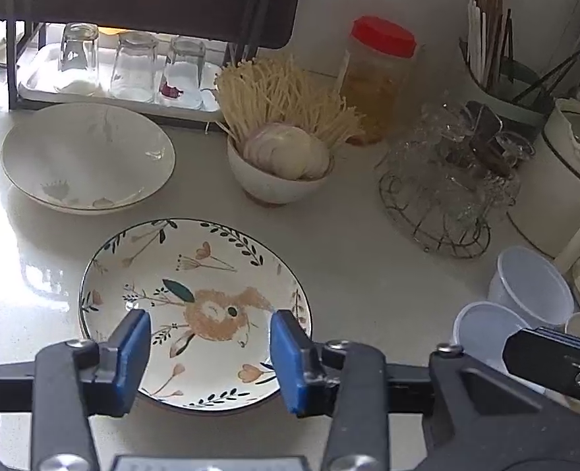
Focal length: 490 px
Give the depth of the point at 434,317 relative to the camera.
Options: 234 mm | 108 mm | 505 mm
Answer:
505 mm
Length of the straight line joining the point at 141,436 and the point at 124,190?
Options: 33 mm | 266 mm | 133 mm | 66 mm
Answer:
266 mm
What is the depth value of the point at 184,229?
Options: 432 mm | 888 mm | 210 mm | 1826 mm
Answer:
432 mm
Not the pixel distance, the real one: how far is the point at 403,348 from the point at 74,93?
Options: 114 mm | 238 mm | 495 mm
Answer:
495 mm
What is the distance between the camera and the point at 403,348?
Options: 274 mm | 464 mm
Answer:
464 mm
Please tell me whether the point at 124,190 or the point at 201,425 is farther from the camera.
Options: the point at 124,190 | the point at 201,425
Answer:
the point at 124,190
